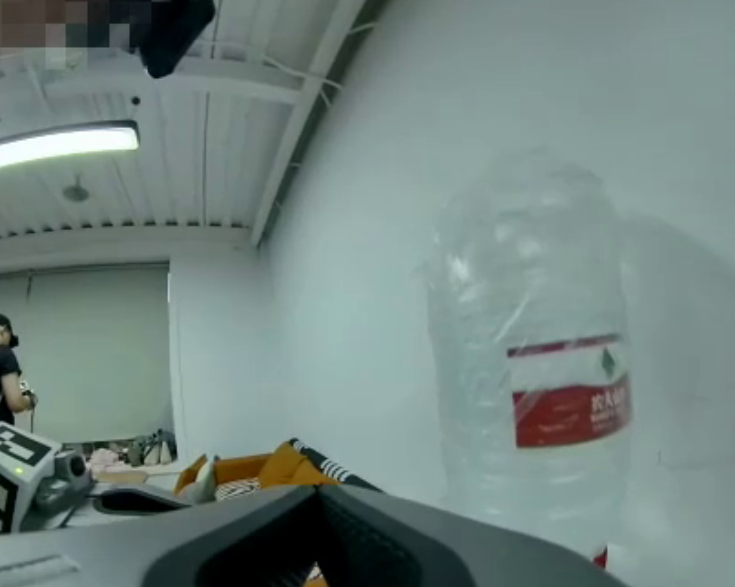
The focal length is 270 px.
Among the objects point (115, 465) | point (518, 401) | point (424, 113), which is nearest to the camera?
point (518, 401)

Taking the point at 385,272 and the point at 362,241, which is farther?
the point at 362,241

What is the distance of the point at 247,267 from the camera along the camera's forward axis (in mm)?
2865

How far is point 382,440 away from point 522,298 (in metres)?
0.93

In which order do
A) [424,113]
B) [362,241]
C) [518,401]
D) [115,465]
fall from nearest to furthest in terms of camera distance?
[518,401], [424,113], [362,241], [115,465]

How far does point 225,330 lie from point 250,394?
0.71m

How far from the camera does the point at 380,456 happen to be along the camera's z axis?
3.243 ft

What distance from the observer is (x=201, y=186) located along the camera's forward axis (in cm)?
215.6

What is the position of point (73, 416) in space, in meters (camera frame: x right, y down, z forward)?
(-2.986, 1.131, 1.678)

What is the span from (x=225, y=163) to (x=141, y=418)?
258.1 cm

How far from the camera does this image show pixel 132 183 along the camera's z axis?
181.7 cm

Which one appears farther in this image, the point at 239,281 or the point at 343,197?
the point at 239,281

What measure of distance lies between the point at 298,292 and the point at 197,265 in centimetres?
147.5

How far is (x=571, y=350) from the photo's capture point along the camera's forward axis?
0.775 ft

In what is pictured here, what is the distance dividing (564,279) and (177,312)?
9.752 feet

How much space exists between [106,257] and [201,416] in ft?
6.50

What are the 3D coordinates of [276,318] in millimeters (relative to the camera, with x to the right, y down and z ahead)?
(-855, 218, 2506)

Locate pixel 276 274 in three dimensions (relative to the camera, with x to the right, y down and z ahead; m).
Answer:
(-0.848, -0.197, 2.531)

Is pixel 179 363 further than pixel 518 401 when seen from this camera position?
Yes

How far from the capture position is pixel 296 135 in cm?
167.5

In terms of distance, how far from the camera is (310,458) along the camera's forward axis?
148.2 centimetres

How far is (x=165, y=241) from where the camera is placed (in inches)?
98.44

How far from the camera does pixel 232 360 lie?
247.5 cm
